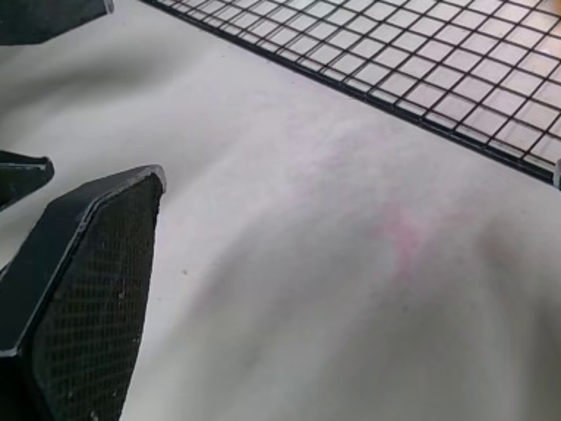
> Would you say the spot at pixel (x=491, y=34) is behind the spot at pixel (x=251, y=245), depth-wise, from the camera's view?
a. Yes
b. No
a.
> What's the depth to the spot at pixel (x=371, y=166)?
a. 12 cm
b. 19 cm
b.
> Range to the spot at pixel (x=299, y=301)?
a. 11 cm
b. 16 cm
b.
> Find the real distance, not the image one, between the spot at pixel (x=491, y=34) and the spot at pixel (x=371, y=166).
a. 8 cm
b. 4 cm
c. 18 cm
a.
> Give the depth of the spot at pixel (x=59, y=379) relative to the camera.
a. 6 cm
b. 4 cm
a.
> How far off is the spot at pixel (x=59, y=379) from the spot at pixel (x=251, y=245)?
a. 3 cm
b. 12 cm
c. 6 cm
b.
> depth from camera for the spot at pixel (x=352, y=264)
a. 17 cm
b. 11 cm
a.
